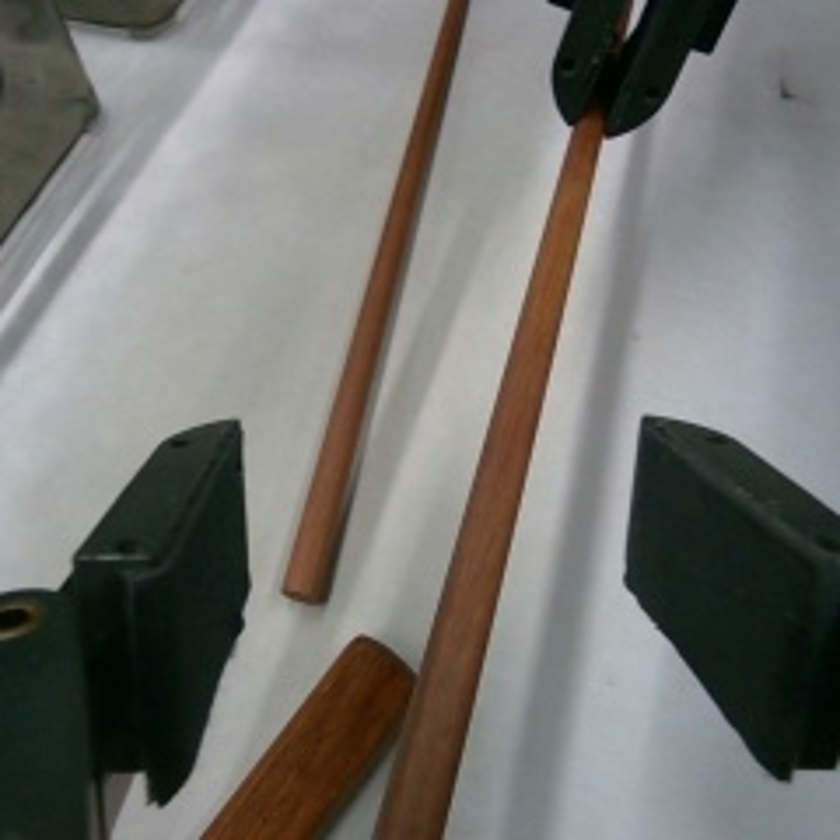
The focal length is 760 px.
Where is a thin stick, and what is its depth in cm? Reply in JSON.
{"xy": [309, 775], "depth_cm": 13.1}
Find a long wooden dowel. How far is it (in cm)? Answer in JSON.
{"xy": [320, 533], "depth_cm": 15.7}
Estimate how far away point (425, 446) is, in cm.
17.3
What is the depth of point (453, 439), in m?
0.173
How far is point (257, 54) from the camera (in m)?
0.247
